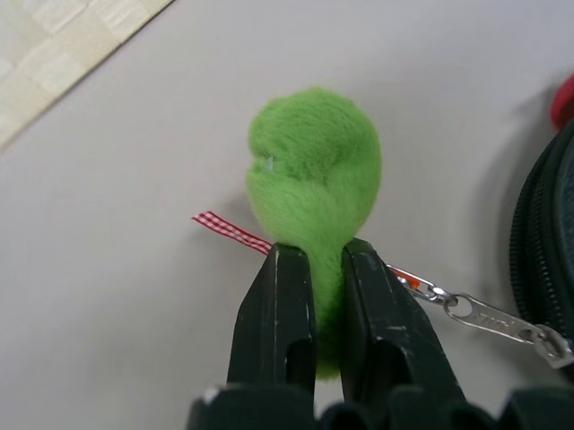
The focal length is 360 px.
[request] Estimate the camera's range to the spot at (305,132). Round it. Reply in plain English.
[reply] Roughly 9 cm.
[request] Estimate the camera's range to the fuzzy green ball charm located at (314,170). Round it. Reply in plain English.
[reply] Roughly 9 cm.
[request] Estimate the camera's range to the spot at (357,363). Round it. Reply in plain English.
[reply] Roughly 7 cm.
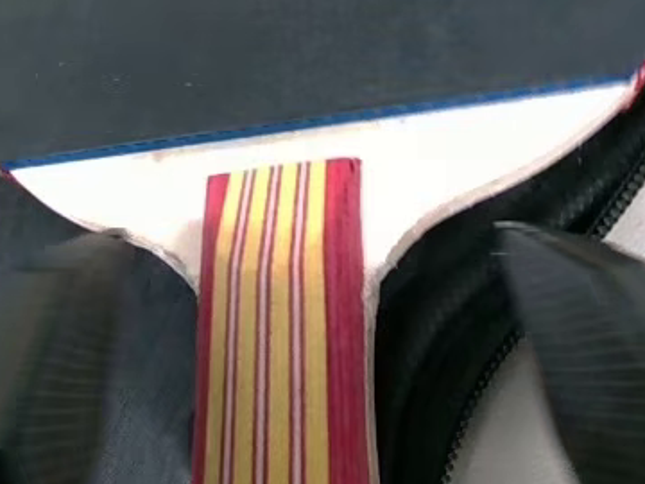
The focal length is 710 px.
[request] Estimate the camera's range to the spot at (20,194). Round it. Reply in plain English.
[reply] Roughly 16 cm.
[request] Estimate the camera's range to the spot at (11,108). Round it. Reply in plain English.
[reply] Roughly 15 cm.
[request] Estimate the camera's range to the spot at (464,178). Round it. Reply in plain English.
[reply] Roughly 13 cm.
